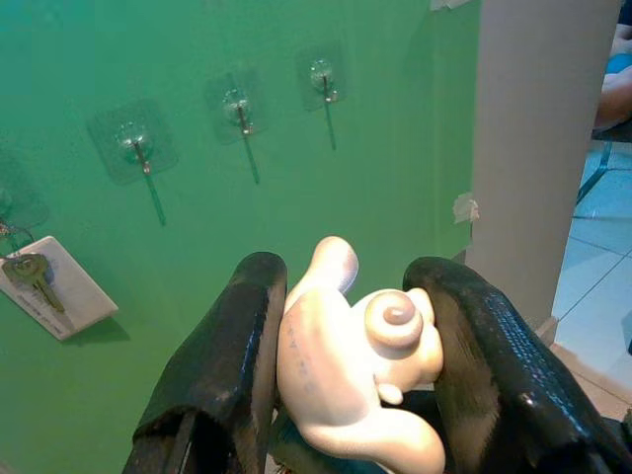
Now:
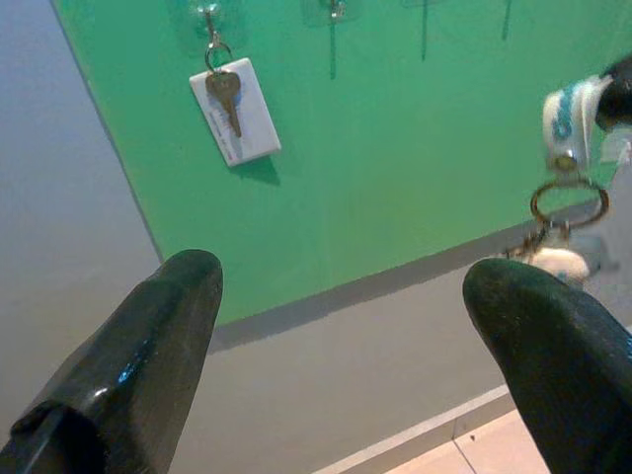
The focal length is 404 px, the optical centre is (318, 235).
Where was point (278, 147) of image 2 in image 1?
[115, 308]
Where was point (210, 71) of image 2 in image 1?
[4, 259]
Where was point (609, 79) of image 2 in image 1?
moved
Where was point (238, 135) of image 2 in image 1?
[61, 310]
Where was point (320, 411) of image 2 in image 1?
out of view
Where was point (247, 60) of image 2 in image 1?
[50, 238]
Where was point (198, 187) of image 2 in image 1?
[26, 370]
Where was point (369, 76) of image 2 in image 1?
[204, 212]
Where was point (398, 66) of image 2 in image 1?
[233, 195]
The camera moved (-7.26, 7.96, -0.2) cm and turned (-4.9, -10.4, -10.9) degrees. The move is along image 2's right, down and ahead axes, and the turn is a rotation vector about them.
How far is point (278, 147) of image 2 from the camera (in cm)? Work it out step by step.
Same point in image 1: (115, 308)
Lens distortion: small
Corrected for the turn = (115, 308) rotated by (4.9, 10.4, 10.9) degrees = (195, 239)
Shift in y = 239 - 147 = 92 px
Pixels from centre = 239 - 235 = 4 px
Depth = (focal length · move down - pixels from centre · move ahead) / shift = (404 · 7.96 - 4 · (-0.2)) / 92 = (3215.84 - (-0.8)) / 92 = 3216.64 / 92 = 35.0 cm
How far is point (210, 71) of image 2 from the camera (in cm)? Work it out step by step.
Same point in image 1: (4, 259)
Lens distortion: small
Corrected for the turn = (4, 259) rotated by (4.9, 10.4, 10.9) degrees = (111, 177)
Shift in y = 177 - 71 = 106 px
Pixels from centre = 177 - 235 = -58 px
Depth = (focal length · move down - pixels from centre · move ahead) / shift = (404 · 7.96 - (-58) · (-0.2)) / 106 = (3215.84 - 11.6) / 106 = 3204.24 / 106 = 30.2 cm
